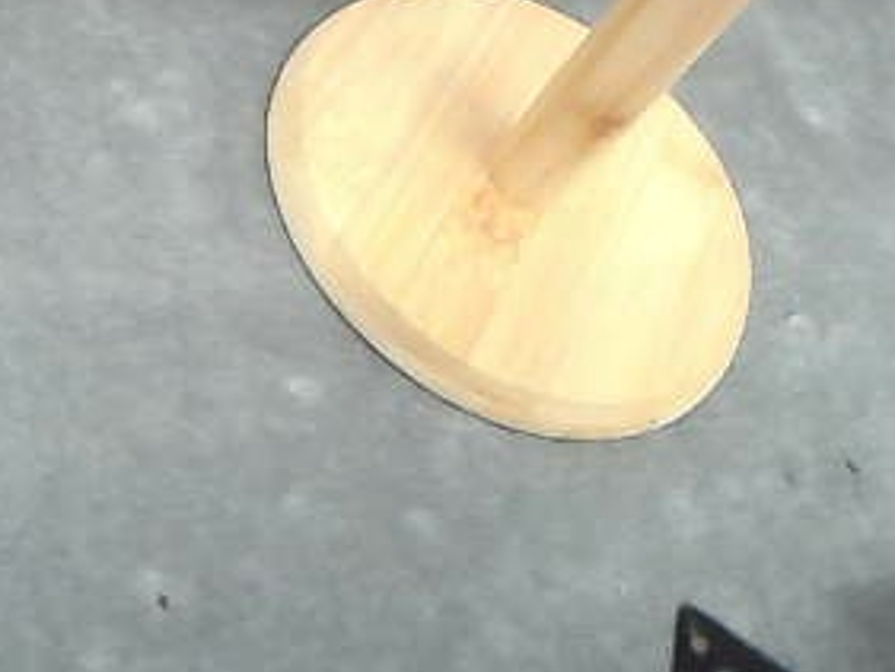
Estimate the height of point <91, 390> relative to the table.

0 cm

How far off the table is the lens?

29 cm

